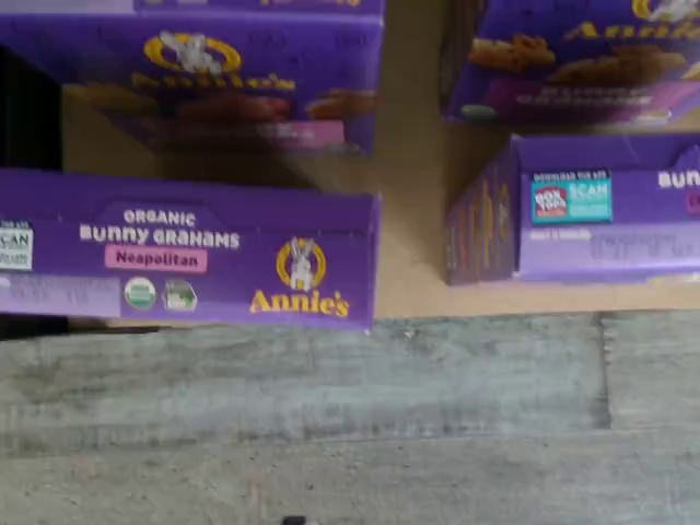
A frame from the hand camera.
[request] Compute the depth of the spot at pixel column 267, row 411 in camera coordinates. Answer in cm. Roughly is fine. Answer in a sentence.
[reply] The depth of the spot at pixel column 267, row 411 is 48 centimeters.
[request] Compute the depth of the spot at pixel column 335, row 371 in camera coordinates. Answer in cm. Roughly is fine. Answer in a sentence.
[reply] The depth of the spot at pixel column 335, row 371 is 48 centimeters.
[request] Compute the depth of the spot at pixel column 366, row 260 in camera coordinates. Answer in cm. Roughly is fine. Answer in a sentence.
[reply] The depth of the spot at pixel column 366, row 260 is 21 centimeters.
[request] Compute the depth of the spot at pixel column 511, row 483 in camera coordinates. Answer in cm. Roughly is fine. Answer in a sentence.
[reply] The depth of the spot at pixel column 511, row 483 is 47 centimeters.
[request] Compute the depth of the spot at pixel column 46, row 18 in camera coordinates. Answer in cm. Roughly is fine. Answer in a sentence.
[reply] The depth of the spot at pixel column 46, row 18 is 22 centimeters.
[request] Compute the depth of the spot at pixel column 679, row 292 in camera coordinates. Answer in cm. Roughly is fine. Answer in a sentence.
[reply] The depth of the spot at pixel column 679, row 292 is 40 centimeters.
